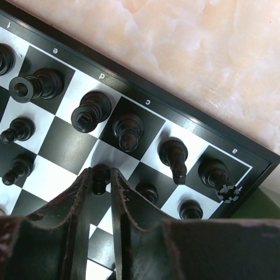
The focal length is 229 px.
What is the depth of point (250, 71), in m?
0.142
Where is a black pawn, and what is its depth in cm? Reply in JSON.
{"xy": [100, 181], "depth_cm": 14.6}
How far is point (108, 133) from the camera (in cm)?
14.8
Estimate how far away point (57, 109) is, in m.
0.147
